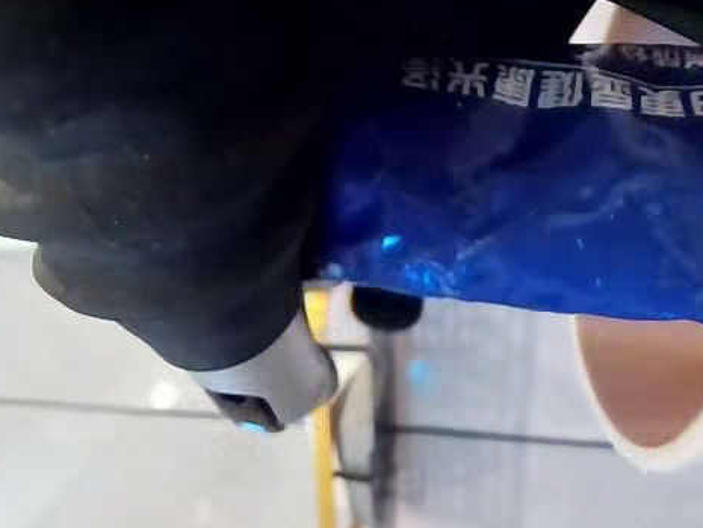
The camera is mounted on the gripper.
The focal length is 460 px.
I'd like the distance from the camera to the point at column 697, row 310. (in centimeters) ~7.6 centimeters.
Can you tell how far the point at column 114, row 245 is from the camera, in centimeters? ~6.4 centimeters.
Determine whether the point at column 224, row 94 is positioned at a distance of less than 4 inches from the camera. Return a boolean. True
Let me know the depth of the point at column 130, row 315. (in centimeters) ~7.3 centimeters.
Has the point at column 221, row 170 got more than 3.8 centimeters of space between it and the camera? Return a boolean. True
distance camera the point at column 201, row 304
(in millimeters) ~72 millimeters.
